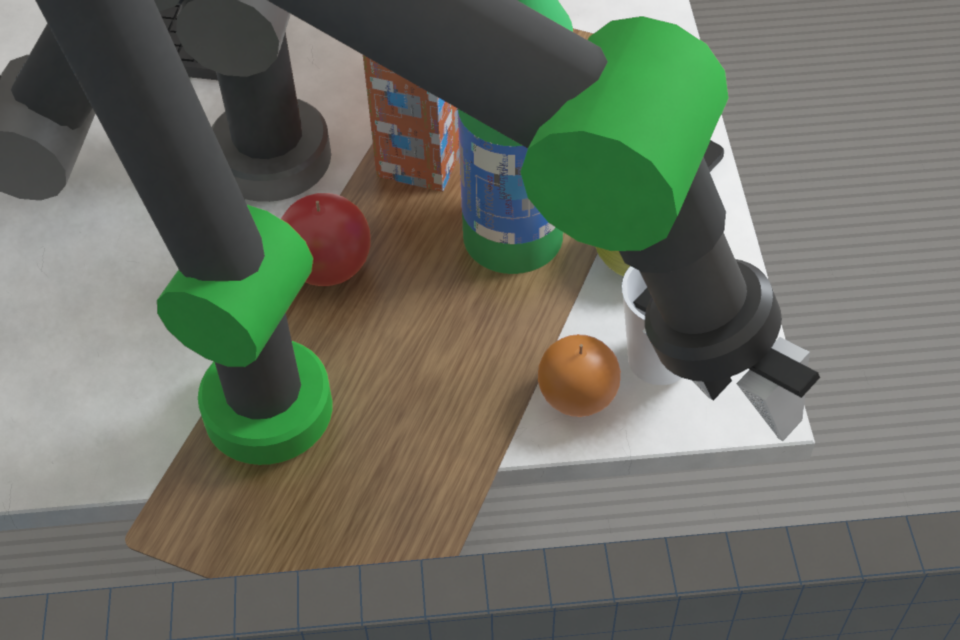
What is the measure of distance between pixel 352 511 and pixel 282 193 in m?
0.327

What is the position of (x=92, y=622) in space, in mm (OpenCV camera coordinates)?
(-116, 90, 401)

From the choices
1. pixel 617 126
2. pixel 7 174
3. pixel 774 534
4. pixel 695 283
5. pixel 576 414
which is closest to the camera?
pixel 774 534

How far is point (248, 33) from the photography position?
1058 mm

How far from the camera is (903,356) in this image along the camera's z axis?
1887mm

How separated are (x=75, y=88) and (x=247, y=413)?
30.7 centimetres

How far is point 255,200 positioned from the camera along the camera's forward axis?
3.949ft

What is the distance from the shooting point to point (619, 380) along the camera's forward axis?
1042 mm

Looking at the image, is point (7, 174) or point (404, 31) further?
point (7, 174)

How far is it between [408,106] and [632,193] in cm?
54.5

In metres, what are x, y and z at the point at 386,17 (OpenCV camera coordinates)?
(-0.044, -0.142, 0.629)

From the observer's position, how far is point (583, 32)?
133.6 centimetres

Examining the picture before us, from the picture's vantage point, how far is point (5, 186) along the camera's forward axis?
113.1cm

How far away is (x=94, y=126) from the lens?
1271 millimetres

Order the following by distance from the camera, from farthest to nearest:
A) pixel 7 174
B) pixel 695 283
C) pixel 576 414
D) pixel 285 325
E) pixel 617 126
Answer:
1. pixel 7 174
2. pixel 576 414
3. pixel 285 325
4. pixel 695 283
5. pixel 617 126

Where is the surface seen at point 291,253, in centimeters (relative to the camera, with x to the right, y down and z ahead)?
(-13.1, -4.6, 93.0)

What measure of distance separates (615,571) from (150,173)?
0.508 metres

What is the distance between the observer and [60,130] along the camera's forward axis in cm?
110.4

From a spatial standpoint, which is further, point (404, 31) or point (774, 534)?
point (404, 31)

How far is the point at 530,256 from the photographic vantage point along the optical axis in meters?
1.135

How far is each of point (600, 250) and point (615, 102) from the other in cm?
51.0

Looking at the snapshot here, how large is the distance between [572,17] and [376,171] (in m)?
0.289

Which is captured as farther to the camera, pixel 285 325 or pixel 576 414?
pixel 576 414
